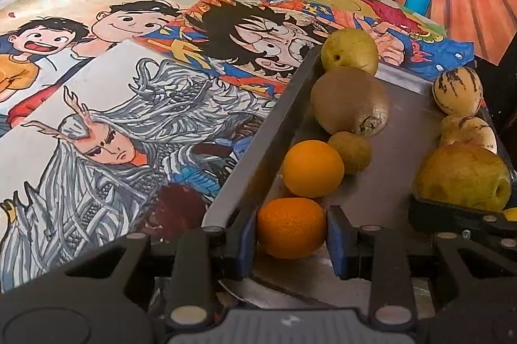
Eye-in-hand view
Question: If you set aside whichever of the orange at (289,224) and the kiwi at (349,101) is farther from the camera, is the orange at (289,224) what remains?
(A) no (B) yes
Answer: B

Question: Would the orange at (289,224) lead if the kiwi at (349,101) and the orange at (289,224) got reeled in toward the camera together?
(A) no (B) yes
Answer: B

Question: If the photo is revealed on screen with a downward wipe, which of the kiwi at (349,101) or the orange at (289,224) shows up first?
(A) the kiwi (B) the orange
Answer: A

